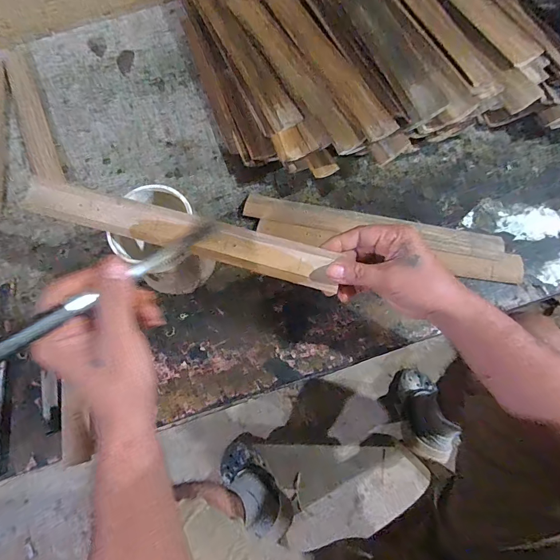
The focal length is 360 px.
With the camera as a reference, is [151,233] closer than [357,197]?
Yes

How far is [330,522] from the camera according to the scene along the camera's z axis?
2.750ft

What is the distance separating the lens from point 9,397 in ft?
1.436

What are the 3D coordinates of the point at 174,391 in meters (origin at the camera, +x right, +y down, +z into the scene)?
(-0.130, 0.138, 0.436)

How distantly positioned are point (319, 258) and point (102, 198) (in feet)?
0.813

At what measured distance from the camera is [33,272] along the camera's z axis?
1.647 feet

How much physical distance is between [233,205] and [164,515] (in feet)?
1.266

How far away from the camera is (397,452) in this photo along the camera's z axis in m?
0.872

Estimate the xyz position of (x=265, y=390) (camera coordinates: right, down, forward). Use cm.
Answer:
(-1.7, 13.5, 43.4)

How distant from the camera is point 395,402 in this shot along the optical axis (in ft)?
2.971

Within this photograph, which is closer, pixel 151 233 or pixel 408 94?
pixel 151 233

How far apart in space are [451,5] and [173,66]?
444 millimetres

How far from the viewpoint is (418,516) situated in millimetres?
472

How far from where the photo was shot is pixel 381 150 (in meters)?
0.449

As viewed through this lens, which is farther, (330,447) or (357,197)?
(330,447)

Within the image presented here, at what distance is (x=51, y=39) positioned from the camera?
660 millimetres

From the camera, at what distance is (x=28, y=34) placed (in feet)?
2.174

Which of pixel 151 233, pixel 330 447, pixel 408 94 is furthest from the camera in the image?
pixel 330 447

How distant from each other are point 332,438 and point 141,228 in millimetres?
749

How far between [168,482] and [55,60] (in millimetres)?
730

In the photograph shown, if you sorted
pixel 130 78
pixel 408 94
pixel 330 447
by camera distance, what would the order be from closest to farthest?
pixel 408 94, pixel 130 78, pixel 330 447

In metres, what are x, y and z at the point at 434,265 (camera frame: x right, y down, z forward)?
(0.145, -0.014, 0.334)

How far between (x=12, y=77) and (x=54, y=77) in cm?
7.3
